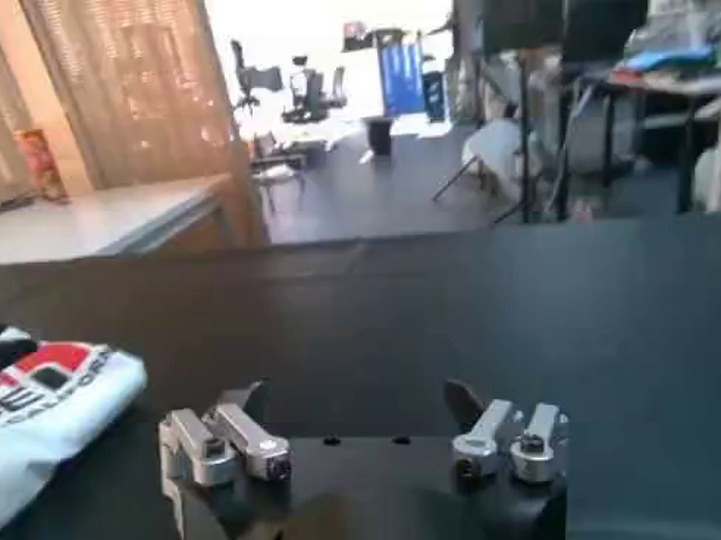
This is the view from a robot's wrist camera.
[INFO] point (0,267) depth from viewpoint (m): 0.80
[INFO] true distance point (43,146) to point (15,110) (m): 0.14
[INFO] range to point (43,146) (m): 1.52
[INFO] estimated depth of point (15,110) (m): 1.50
[INFO] point (0,267) to point (9,219) dist (m): 0.59
[INFO] point (9,219) depth (m): 1.26
